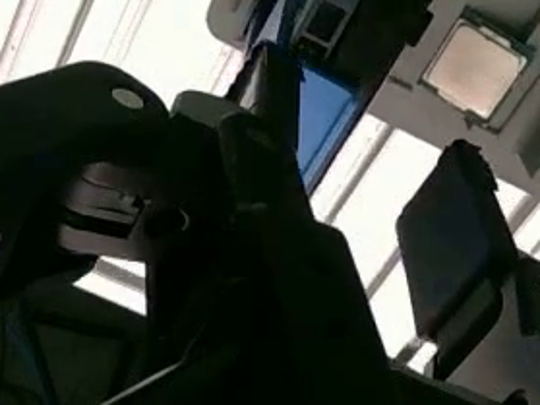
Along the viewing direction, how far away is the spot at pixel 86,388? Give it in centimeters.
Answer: 148.8 centimeters
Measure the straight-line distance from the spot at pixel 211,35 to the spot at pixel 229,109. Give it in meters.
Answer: 0.197 meters
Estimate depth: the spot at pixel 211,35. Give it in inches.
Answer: 12.5 inches
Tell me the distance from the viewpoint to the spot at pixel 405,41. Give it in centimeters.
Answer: 16.2 centimeters
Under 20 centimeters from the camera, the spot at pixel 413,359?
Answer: No
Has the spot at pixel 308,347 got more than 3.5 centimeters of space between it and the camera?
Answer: Yes
